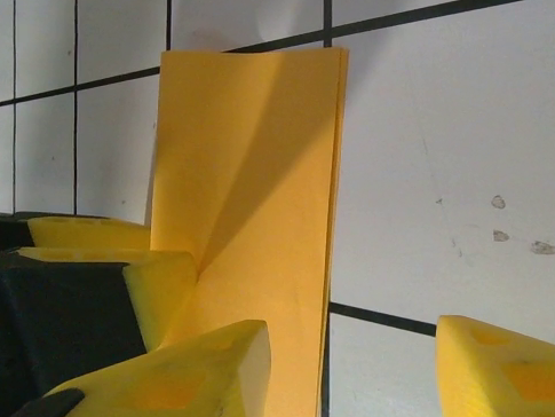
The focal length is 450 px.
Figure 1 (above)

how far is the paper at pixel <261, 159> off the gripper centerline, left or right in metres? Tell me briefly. From here, 0.035 meters left.
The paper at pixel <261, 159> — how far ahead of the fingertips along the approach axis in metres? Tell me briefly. Approx. 0.101 meters.
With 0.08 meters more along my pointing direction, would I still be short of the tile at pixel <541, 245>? No
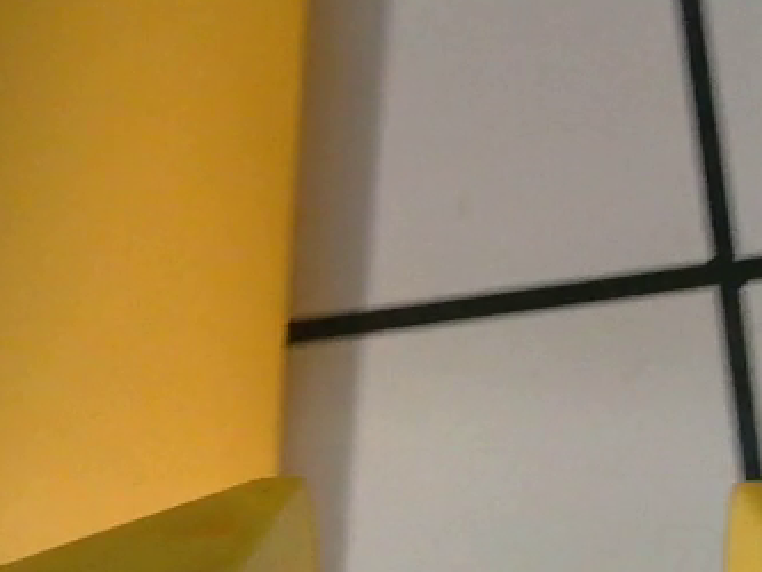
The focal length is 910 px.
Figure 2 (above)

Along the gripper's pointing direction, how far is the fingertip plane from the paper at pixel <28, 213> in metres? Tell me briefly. About 0.053 meters.
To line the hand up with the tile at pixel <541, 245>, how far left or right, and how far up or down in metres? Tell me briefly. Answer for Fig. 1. 0.053 meters right and 0.000 meters up, then it's aligned.
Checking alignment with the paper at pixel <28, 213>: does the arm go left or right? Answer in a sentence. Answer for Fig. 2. The answer is left.
